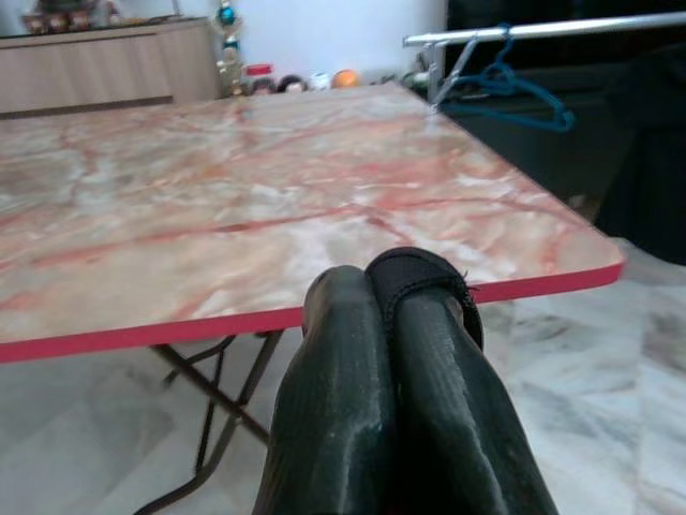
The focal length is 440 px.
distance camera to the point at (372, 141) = 59.6 centimeters.
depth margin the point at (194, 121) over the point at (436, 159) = 29.7 centimeters.
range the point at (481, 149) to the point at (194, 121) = 53.6 centimeters.
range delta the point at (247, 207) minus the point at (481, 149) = -9.5 centimeters.
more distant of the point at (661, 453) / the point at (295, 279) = The point at (661, 453).
